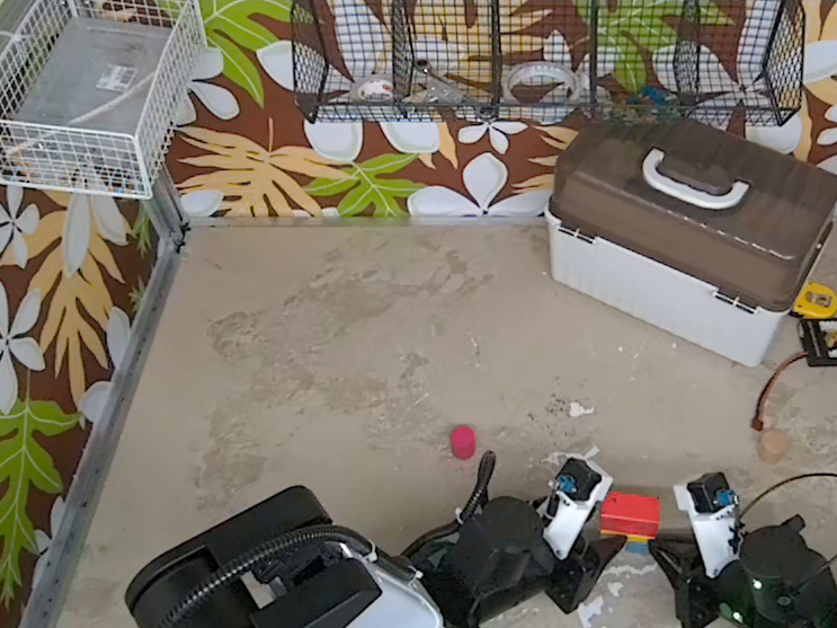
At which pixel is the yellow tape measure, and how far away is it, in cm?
(817, 300), 111.2 cm
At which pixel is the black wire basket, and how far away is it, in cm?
(400, 29), 98.0 cm
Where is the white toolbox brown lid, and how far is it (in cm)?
(700, 235), 96.4 cm
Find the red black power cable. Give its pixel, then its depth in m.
(756, 423), 1.009 m
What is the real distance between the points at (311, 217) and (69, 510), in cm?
52.1
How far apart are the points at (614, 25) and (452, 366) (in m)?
0.47
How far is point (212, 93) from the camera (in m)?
1.09
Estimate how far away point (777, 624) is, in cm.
70.5
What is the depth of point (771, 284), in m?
0.97
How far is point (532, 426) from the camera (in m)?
1.01
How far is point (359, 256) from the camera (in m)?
1.19
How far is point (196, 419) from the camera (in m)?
1.02
